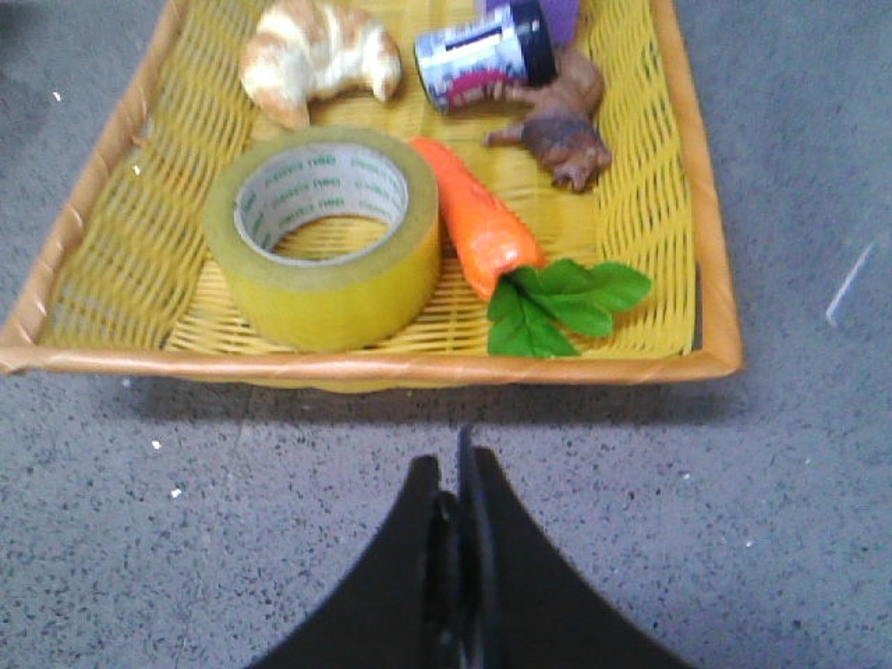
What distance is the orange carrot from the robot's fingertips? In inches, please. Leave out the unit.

8.5

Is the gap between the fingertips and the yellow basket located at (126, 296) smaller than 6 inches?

no

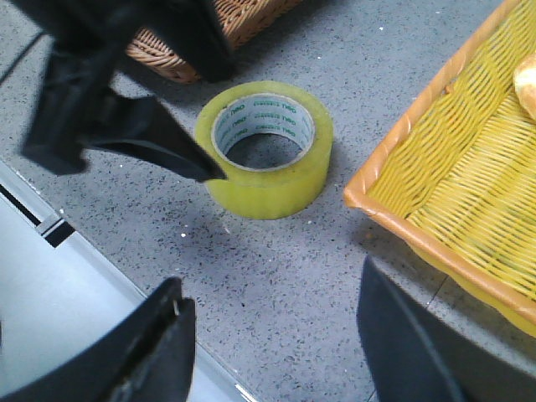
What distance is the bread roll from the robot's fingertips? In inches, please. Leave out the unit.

14.0

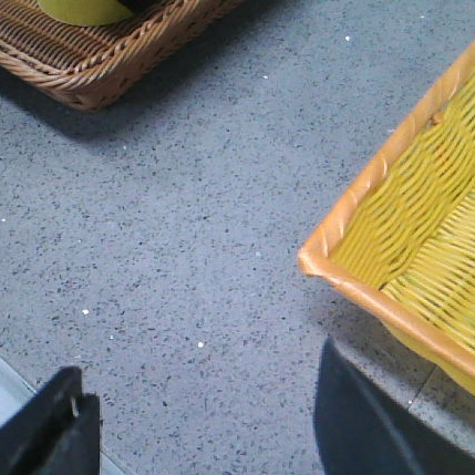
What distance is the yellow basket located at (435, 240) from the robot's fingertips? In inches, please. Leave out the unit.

10.3

